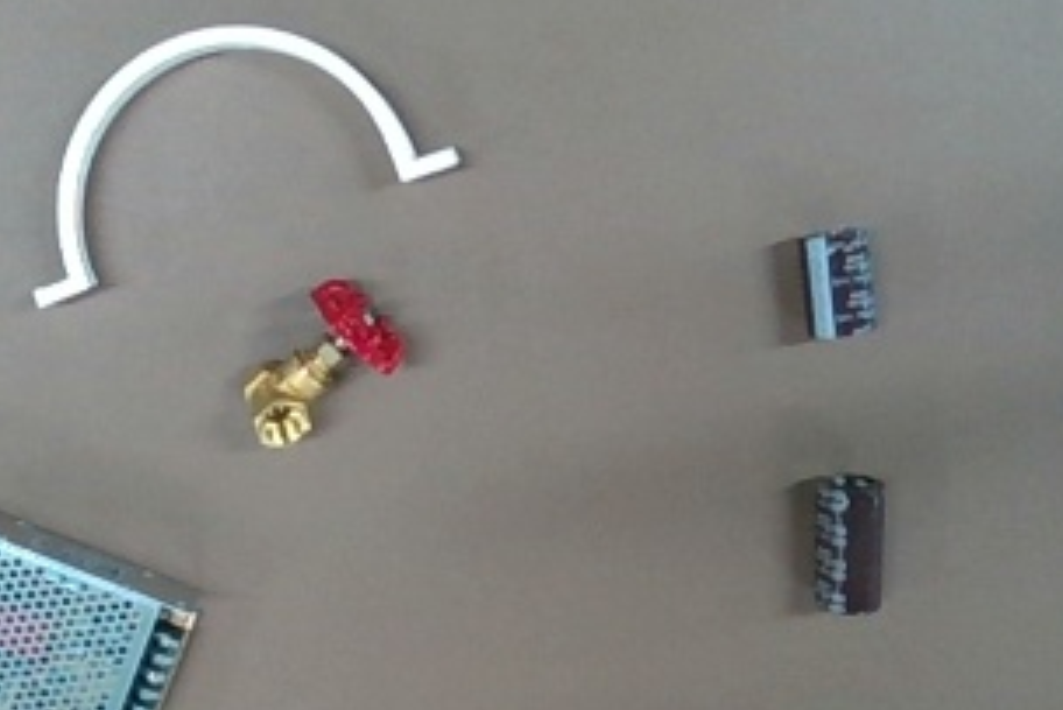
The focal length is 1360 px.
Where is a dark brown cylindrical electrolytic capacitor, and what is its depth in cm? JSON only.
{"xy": [847, 515], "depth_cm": 62.3}
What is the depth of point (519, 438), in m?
0.643
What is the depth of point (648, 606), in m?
0.658
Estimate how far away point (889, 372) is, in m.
0.641
